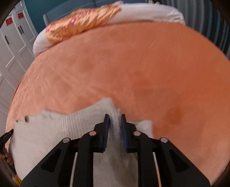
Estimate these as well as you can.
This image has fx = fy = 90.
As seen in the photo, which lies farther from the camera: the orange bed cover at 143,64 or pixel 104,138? orange bed cover at 143,64
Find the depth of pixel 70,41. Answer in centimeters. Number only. 51.7
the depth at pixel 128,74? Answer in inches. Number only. 7.9
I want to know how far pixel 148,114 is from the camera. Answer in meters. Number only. 0.141
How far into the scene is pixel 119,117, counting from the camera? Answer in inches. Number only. 5.3
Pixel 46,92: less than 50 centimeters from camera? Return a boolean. true
